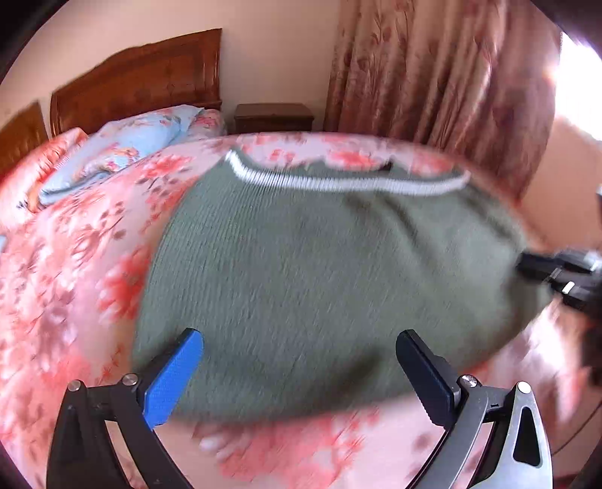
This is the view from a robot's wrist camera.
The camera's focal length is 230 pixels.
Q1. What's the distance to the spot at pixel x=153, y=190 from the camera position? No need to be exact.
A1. From the lens, the spot at pixel x=153, y=190 is about 247 mm away.

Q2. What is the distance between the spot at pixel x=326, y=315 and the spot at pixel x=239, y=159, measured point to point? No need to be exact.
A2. Going straight from the spot at pixel x=326, y=315 to the spot at pixel x=239, y=159 covers 181 mm.

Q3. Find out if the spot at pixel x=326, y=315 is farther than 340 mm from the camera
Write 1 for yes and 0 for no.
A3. 0

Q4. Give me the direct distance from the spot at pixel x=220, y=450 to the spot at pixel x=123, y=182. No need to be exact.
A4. Taking depth into account, the spot at pixel x=220, y=450 and the spot at pixel x=123, y=182 are 352 mm apart.

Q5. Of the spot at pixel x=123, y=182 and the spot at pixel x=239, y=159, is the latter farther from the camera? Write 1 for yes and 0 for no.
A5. 0

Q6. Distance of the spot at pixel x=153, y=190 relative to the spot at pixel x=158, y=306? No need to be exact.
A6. A string stretched from the spot at pixel x=158, y=306 to the spot at pixel x=153, y=190 would measure 204 mm.

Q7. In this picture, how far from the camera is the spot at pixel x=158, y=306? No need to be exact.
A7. From the viewpoint of this photo, the spot at pixel x=158, y=306 is 118 mm away.

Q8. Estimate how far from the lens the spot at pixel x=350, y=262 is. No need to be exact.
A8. Relative to the camera, the spot at pixel x=350, y=262 sits at a depth of 164 mm.

